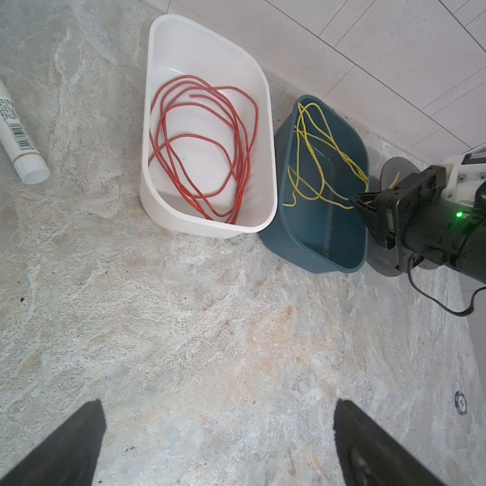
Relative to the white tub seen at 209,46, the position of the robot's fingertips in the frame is lower.
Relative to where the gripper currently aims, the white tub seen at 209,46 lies 1 cm to the left and 16 cm up.
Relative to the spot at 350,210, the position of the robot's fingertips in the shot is lower.
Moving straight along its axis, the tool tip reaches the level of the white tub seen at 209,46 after 37 cm.
